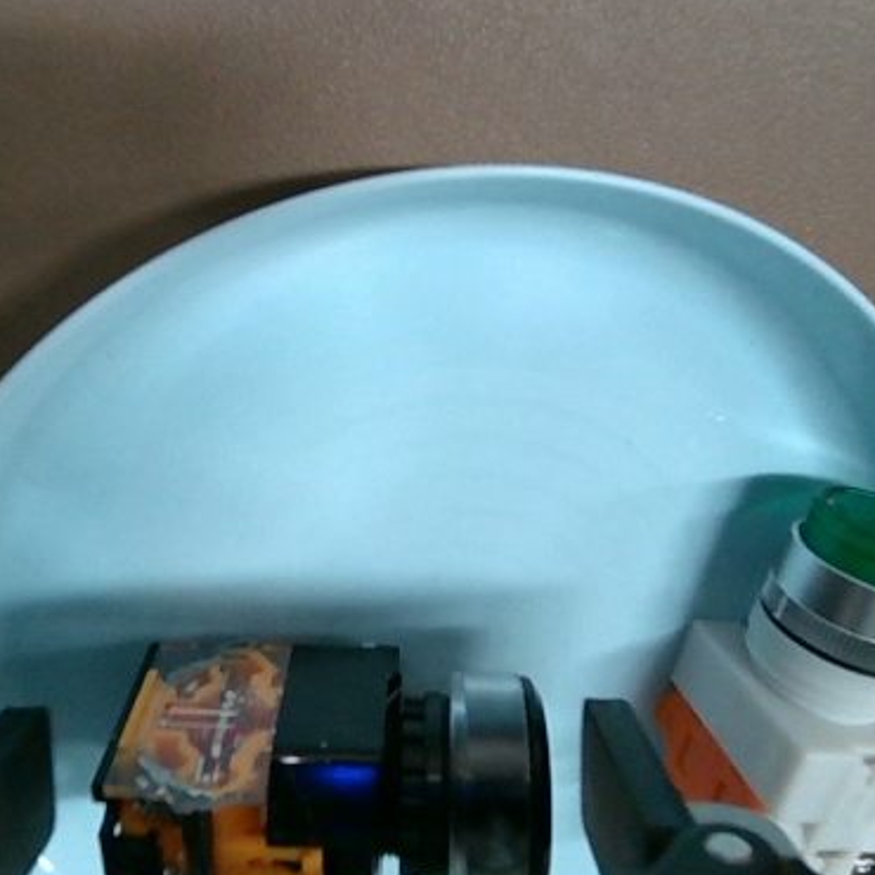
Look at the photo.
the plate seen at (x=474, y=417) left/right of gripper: Right
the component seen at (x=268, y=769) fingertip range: 3 cm
